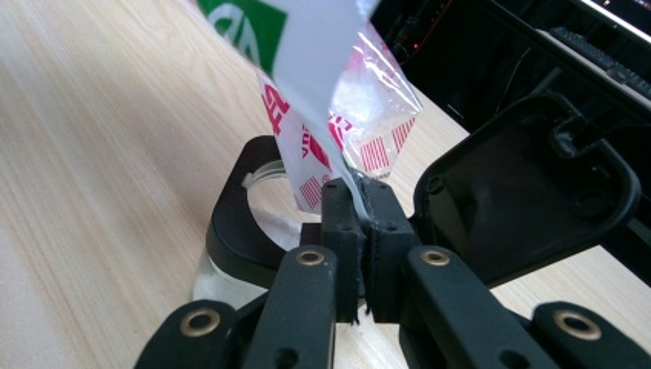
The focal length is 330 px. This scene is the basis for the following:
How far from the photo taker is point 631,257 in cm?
101.6

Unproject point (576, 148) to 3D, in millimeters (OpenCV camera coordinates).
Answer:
(84, -12, 110)

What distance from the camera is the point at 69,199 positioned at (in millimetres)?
185

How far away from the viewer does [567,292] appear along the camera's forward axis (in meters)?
0.339

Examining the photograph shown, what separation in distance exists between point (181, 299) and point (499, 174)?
0.537ft

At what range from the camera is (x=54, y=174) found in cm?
19.0

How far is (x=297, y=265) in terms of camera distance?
2.78 inches

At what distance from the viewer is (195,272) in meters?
0.187

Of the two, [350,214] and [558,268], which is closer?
[350,214]

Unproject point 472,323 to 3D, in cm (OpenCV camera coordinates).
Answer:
(2.4, 2.3, 5.4)

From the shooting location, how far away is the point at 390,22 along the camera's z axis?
167.2 cm

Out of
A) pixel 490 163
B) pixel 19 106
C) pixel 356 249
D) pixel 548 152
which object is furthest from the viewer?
pixel 19 106

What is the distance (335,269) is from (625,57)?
1.799 metres

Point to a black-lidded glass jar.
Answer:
(231, 231)

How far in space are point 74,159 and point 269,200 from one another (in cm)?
12.3

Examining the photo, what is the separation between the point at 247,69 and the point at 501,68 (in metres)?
1.647

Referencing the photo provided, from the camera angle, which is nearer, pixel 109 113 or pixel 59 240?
pixel 59 240

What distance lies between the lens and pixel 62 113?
0.220 meters
